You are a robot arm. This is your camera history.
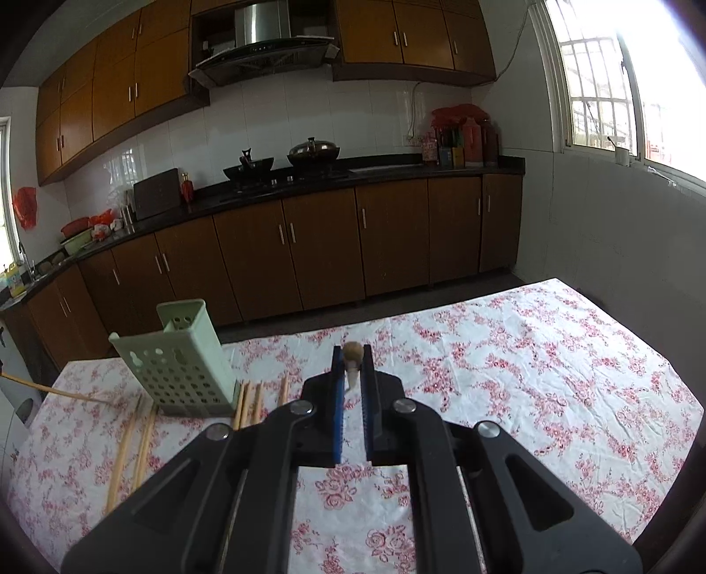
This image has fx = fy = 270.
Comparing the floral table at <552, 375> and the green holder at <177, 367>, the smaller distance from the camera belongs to the green holder.
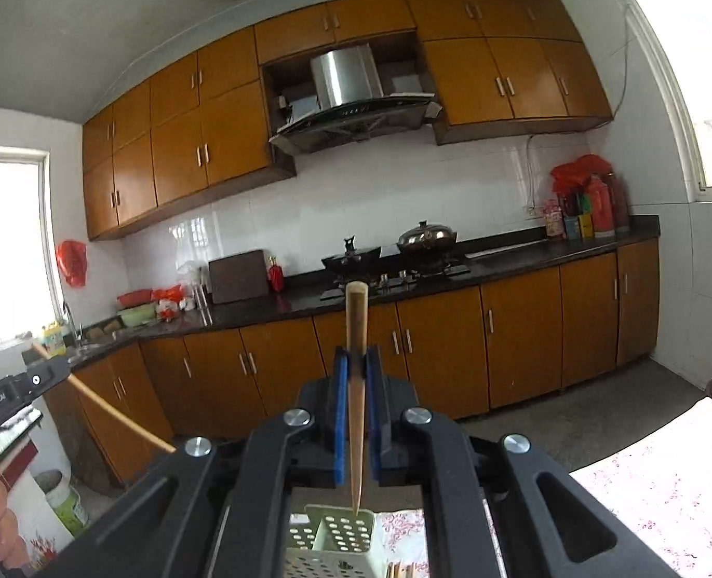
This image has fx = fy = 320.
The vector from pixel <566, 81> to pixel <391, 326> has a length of one hundred sixty-nine centimetres.
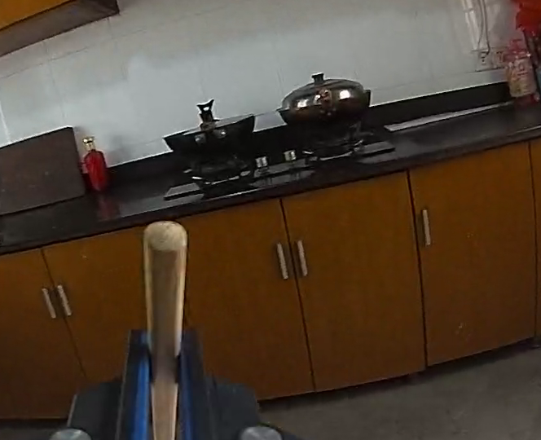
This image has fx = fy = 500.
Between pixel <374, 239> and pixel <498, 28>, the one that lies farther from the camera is pixel <498, 28>.
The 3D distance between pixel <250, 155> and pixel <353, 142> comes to thirty-four centimetres.
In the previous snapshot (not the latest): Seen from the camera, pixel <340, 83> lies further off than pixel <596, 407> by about twenty-seven centimetres.
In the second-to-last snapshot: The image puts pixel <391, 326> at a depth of one hundred thirty-eight centimetres.
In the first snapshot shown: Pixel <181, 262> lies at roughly one hundred twenty-eight centimetres from the camera.
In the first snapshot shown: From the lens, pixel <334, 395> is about nine centimetres away.
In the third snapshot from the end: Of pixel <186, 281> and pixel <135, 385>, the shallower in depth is pixel <135, 385>.
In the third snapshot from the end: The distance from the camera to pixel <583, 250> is one hundred eleven centimetres.
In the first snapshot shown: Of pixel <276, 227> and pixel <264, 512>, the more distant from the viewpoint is pixel <276, 227>.
